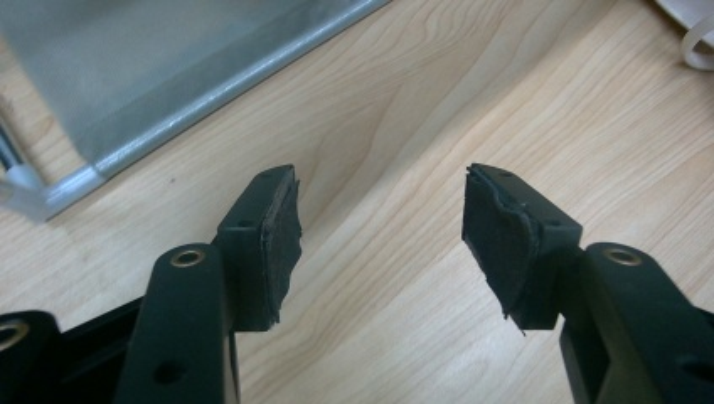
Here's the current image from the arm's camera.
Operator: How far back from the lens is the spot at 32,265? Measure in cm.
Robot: About 16.7 cm.
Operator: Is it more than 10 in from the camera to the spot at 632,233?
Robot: no
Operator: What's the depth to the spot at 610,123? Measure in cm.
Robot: Looks like 20.3 cm.
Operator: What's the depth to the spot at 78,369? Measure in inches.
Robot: The spot at 78,369 sits about 2.5 in away.
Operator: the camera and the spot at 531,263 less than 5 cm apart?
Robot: no
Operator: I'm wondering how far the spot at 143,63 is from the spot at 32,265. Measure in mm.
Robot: Roughly 113 mm.
